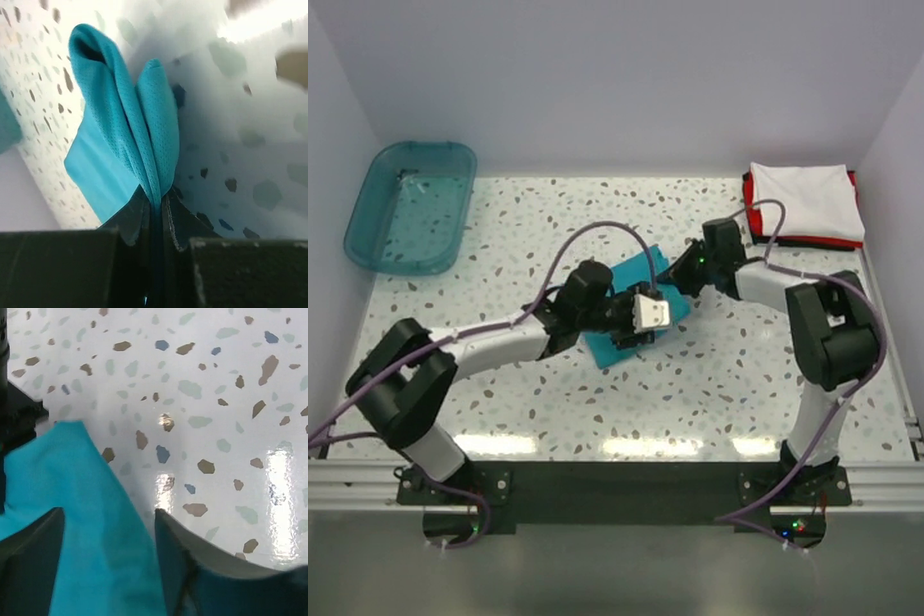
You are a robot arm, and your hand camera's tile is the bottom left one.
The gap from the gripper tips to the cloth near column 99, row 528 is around 8.0 centimeters.
